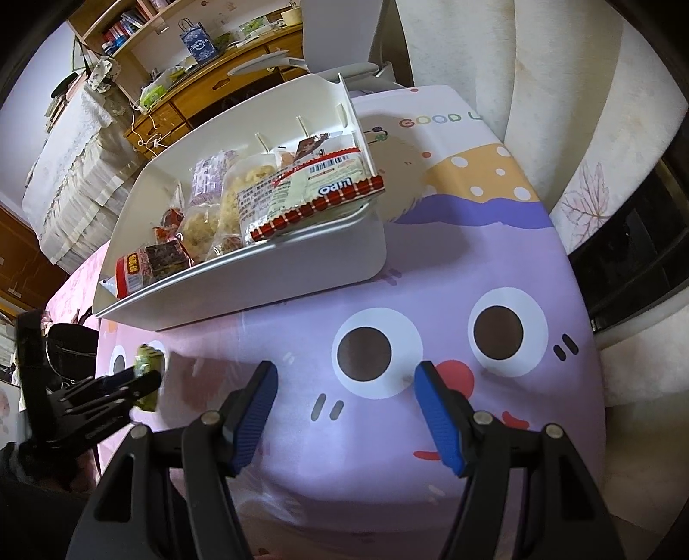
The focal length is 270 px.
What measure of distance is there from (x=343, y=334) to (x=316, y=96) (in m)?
0.281

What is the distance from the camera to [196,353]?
23.4 cm

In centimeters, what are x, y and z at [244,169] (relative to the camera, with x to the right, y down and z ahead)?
(-11.8, -14.7, 26.5)

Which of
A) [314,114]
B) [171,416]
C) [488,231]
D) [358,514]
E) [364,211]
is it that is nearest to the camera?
[364,211]

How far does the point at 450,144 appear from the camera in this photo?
0.243 m

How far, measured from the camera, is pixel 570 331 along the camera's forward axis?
0.150 m

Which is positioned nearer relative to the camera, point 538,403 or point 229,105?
point 538,403

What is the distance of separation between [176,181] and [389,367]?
40.3 centimetres

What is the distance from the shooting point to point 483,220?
0.663 ft

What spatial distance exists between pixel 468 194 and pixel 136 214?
41.2 cm

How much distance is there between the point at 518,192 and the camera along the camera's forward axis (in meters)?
0.201

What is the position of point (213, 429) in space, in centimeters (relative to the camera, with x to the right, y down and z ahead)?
(-4.4, 4.4, 7.1)

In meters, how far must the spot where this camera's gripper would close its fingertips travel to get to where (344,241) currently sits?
0.069

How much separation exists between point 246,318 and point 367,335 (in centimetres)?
11.3

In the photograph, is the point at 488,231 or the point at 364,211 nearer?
the point at 364,211

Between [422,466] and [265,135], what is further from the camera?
[265,135]

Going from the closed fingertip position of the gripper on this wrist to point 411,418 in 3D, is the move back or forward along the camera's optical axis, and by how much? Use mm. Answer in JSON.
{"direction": "forward", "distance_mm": 37}

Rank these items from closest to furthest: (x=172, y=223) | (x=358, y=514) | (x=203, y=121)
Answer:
1. (x=358, y=514)
2. (x=172, y=223)
3. (x=203, y=121)

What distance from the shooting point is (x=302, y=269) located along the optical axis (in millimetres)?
171

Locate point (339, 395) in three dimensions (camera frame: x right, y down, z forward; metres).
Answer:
(-0.005, 0.073, 0.185)

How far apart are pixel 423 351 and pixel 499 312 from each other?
2.57 inches

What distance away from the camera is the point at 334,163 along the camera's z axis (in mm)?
153

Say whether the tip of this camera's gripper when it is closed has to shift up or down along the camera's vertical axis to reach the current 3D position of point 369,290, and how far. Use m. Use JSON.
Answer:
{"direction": "up", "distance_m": 0.041}

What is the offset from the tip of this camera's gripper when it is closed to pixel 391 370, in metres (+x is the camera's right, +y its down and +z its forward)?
(0.032, 0.016, 0.052)

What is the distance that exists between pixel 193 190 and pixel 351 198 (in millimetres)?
263

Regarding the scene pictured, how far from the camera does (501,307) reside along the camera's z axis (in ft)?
0.571

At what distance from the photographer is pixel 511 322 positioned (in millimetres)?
168
